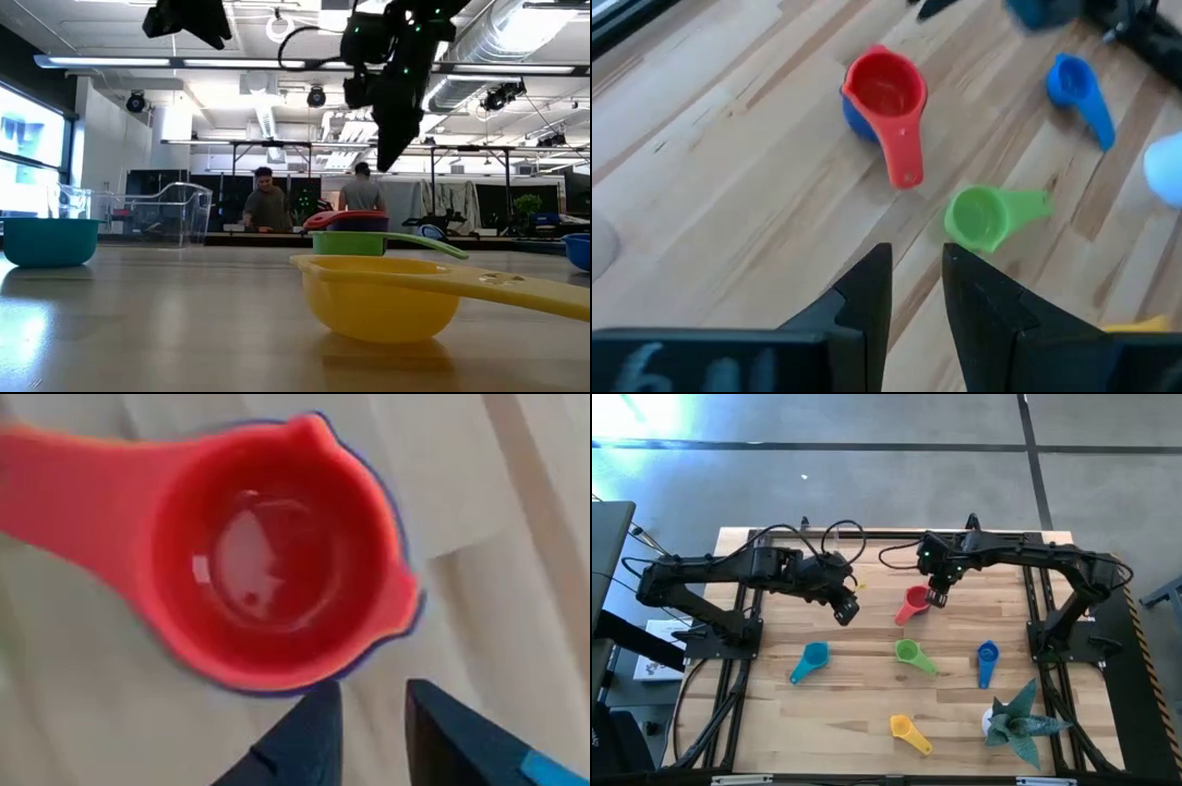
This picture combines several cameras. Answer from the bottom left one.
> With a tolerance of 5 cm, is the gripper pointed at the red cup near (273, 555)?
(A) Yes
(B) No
(A) Yes
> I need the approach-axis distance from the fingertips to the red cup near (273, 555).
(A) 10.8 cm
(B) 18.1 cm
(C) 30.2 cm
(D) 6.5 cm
(A) 10.8 cm
